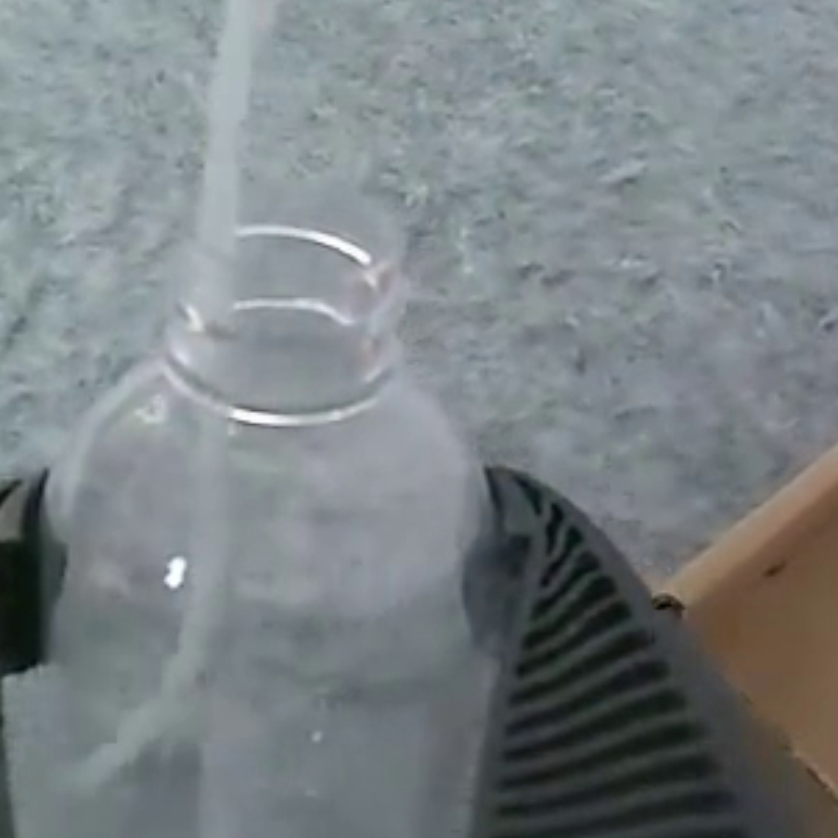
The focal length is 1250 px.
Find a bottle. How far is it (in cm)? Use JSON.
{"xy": [249, 725], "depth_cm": 12.6}
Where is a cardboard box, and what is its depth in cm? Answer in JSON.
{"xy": [805, 599], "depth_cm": 25.2}
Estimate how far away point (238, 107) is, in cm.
31.2
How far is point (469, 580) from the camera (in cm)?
12.4
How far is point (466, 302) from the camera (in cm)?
28.8
